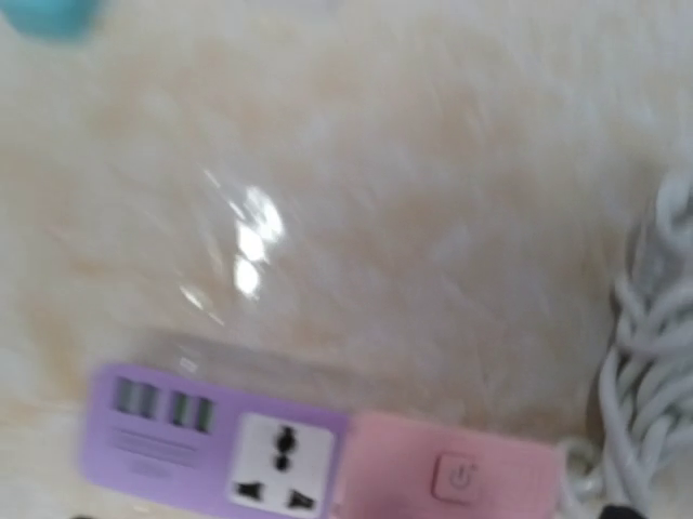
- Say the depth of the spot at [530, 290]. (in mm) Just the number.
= 245
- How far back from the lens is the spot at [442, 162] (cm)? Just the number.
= 25.6
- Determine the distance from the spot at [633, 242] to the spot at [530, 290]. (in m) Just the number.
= 0.062
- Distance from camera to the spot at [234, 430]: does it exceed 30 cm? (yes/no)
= no
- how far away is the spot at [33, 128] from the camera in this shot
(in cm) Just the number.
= 25.1
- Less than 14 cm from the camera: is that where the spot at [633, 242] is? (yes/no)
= no
